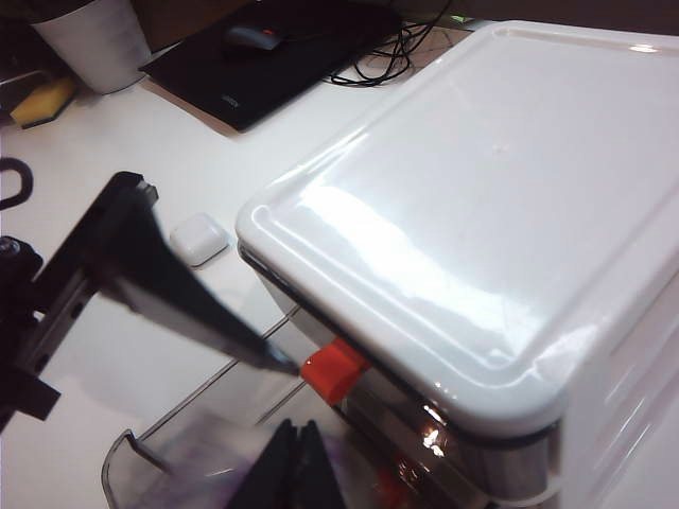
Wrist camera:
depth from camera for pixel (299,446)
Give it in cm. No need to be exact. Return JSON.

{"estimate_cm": 9}

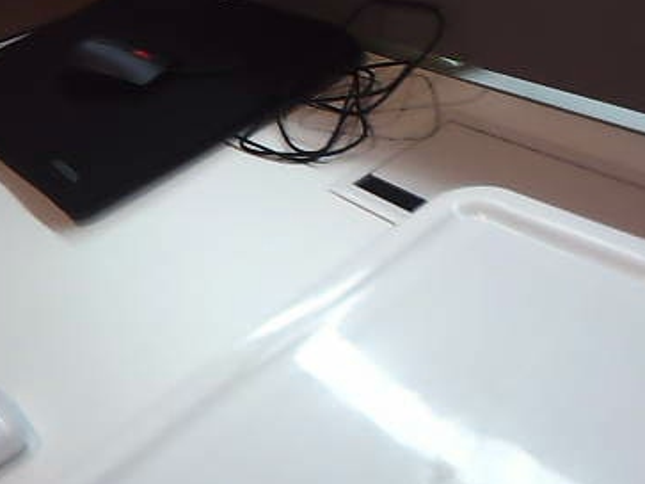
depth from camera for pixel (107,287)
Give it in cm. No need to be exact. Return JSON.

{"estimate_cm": 52}

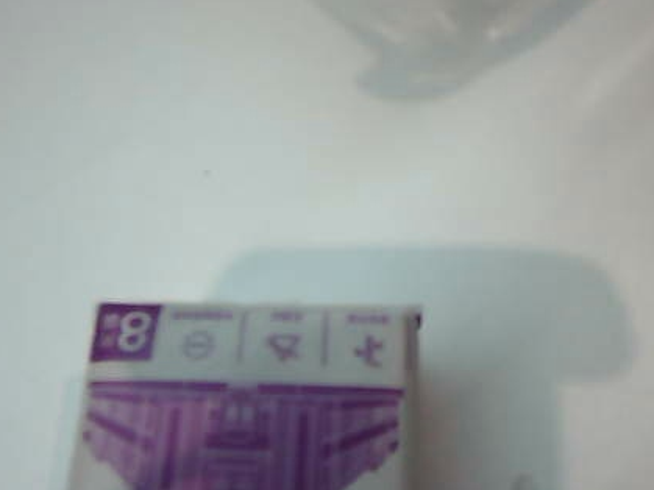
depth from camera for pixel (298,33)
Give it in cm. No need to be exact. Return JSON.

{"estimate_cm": 17}

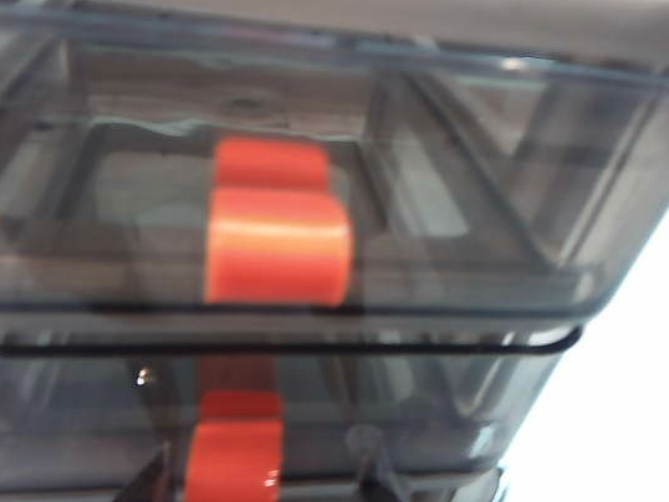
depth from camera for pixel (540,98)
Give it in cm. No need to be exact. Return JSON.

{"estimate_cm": 9}

